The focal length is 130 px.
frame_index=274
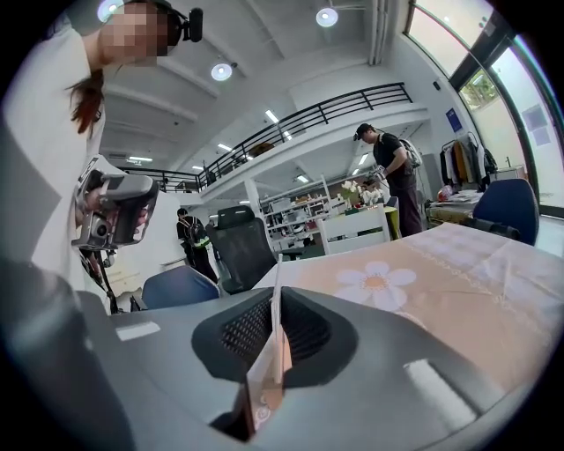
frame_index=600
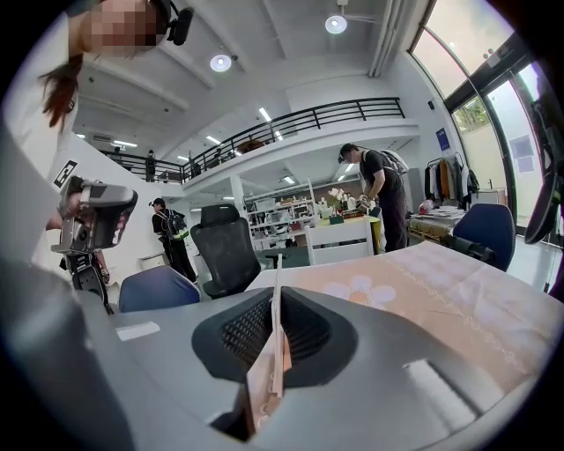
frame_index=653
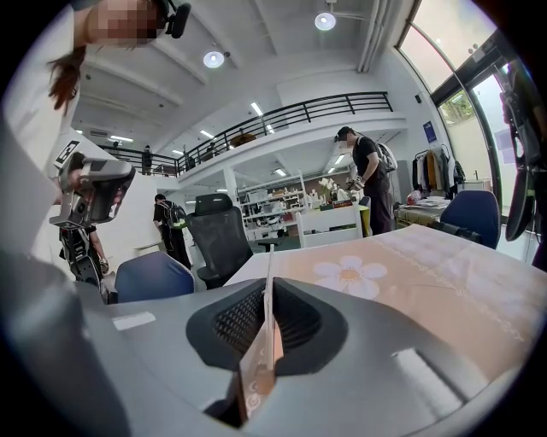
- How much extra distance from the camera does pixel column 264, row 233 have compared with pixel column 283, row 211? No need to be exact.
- 0.9 m.
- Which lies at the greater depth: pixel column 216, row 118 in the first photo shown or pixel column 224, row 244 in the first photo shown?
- Pixel column 216, row 118 in the first photo shown.
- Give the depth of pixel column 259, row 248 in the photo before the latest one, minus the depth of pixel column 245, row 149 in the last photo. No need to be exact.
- 1.0 m.
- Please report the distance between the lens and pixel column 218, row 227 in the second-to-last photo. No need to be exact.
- 1.1 m.
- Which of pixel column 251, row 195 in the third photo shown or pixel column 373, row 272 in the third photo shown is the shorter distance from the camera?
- Pixel column 373, row 272 in the third photo shown.
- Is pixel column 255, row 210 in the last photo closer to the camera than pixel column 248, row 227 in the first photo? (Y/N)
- N.
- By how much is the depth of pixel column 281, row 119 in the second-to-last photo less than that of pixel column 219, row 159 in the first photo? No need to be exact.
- 1.2 m.
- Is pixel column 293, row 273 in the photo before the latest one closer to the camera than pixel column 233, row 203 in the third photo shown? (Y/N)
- Y.
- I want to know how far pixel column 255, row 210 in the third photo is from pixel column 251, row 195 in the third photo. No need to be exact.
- 0.7 m.
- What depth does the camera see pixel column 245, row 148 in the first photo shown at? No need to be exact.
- 4.2 m.
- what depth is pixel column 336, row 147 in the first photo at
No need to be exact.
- 3.4 m.
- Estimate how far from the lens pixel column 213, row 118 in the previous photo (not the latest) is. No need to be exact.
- 3.9 m.
